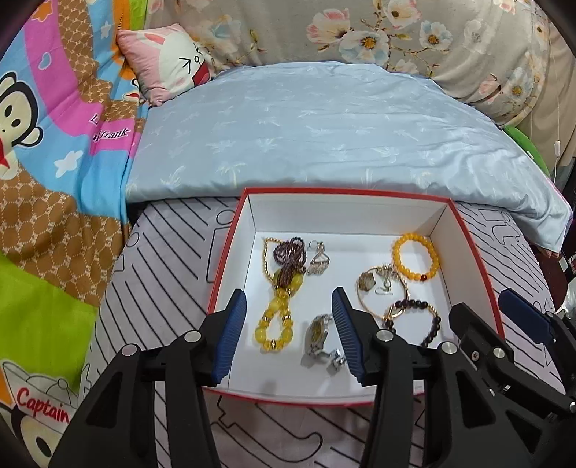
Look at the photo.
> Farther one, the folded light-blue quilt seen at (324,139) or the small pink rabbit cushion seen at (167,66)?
The small pink rabbit cushion
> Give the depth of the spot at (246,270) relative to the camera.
22.7cm
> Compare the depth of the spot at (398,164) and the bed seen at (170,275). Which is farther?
The spot at (398,164)
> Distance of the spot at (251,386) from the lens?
15.5cm
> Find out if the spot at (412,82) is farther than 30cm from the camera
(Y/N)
Y
